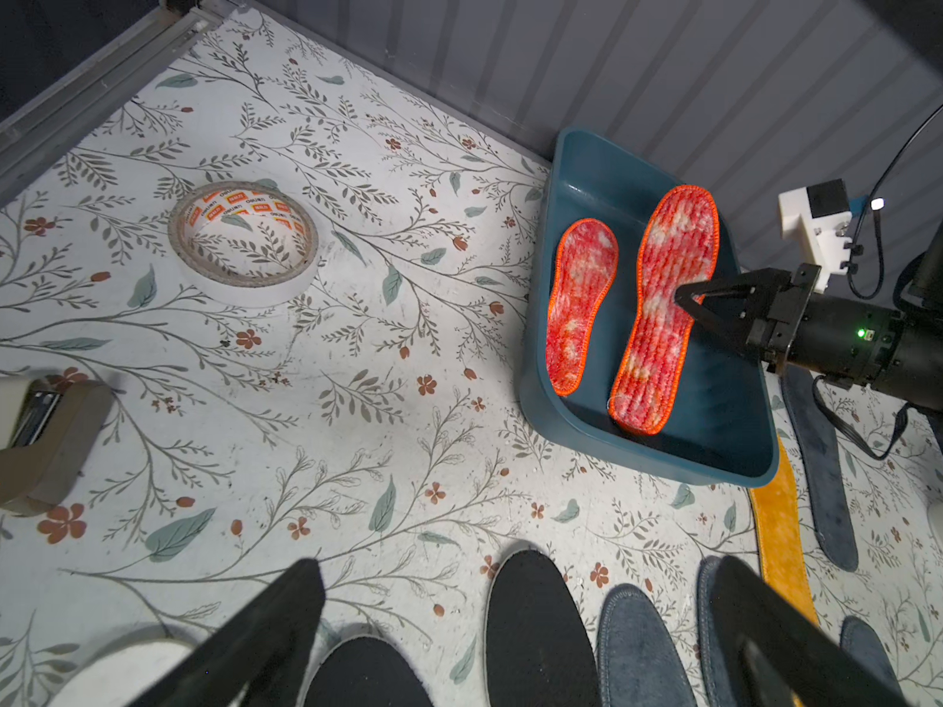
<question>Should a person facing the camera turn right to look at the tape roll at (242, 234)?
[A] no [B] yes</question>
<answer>[B]</answer>
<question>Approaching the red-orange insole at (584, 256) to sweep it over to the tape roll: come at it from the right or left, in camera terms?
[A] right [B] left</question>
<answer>[A]</answer>
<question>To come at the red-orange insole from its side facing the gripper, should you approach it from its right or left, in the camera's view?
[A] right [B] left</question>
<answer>[B]</answer>
